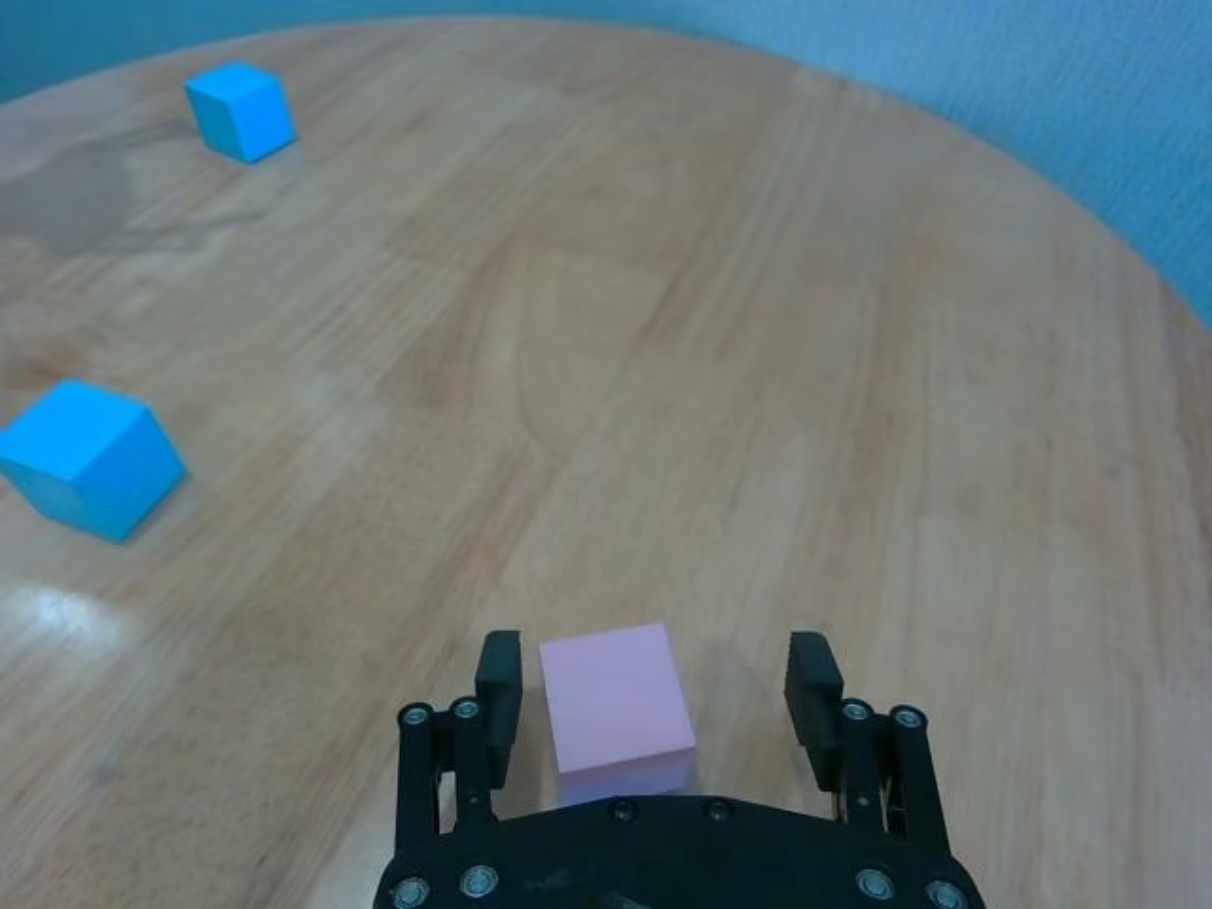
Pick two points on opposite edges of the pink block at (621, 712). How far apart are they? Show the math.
True span ≈ 3.0 cm
Edges: (550, 722), (685, 704)
Span in the image = sqrt((685 - 550)^2 + (722 - 704)^2) = 136 px
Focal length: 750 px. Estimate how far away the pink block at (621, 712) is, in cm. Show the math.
Distance from the camera = focal length * true span / span in the image = 750 * 3.0 / 136 = 16.5 cm
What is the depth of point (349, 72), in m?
0.422
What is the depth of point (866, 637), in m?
0.209
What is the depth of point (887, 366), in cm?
28.1
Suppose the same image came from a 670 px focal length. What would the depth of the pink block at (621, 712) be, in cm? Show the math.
Distance from the camera = focal length * true span / span in the image = 670 * 3.0 / 136 = 14.8 cm
